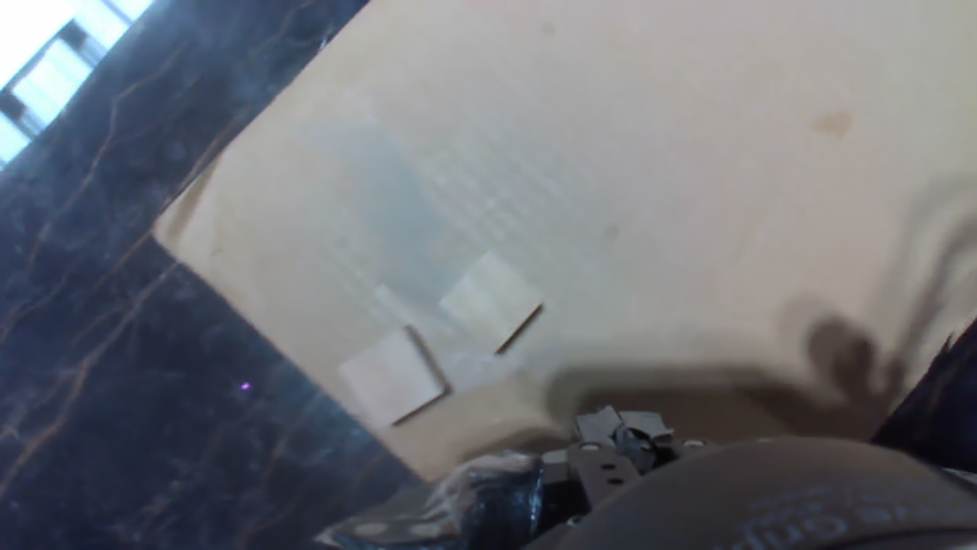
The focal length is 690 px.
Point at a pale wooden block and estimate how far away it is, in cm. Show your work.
Location: (394, 382)
Edges: (357, 401), (428, 356)
Size in the image = √((428 - 357)² + (401 - 356)²) = 84 px
Real size ≈ 3.2 cm
Distance = focal length · real size / size in the image = 690 · 3.2 / 84 = 26.3 cm
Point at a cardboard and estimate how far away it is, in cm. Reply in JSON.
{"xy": [699, 155], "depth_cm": 30.7}
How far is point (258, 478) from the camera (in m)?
0.318
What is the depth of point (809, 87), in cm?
30.8
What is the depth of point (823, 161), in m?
0.308
